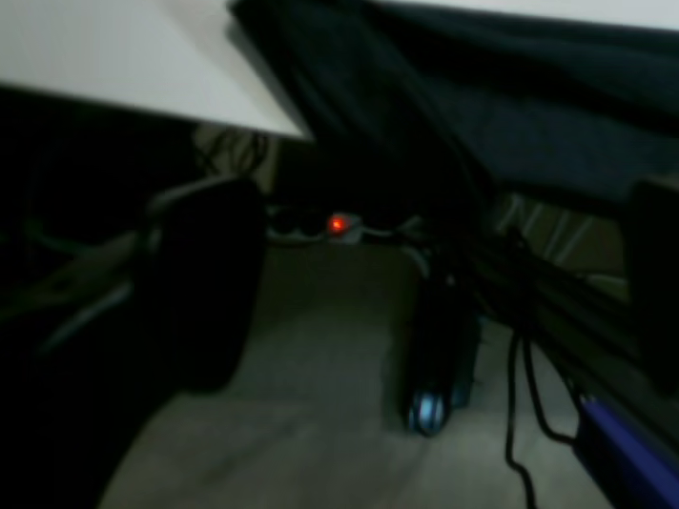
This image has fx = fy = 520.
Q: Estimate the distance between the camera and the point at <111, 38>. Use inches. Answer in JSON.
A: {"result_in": 5.7}
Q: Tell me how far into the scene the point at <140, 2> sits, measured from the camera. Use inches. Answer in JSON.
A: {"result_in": 5.7}
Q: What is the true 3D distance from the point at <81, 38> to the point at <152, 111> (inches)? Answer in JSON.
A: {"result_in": 0.9}
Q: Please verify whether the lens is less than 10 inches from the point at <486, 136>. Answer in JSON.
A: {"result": true}
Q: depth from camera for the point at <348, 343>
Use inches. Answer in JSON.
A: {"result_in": 36.4}
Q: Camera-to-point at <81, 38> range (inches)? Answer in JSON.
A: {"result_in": 5.7}
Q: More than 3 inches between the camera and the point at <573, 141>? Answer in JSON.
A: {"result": true}
